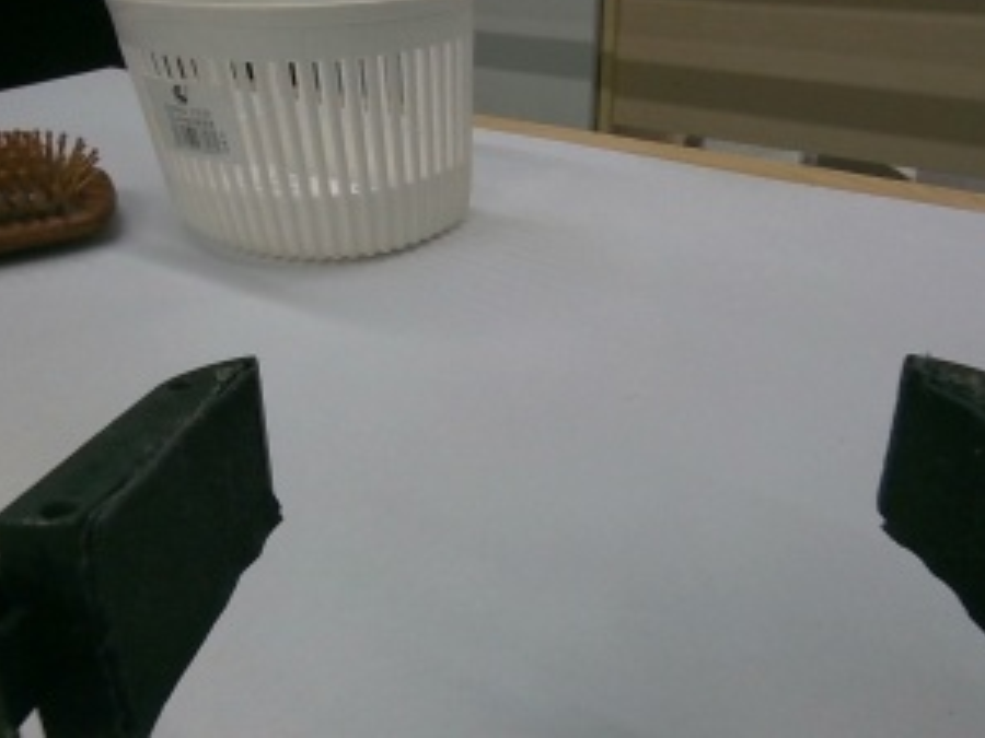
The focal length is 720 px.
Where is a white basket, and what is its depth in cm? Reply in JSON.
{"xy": [300, 67], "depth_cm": 25.2}
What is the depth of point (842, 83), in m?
1.266
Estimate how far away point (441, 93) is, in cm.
28.5
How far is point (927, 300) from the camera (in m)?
0.271
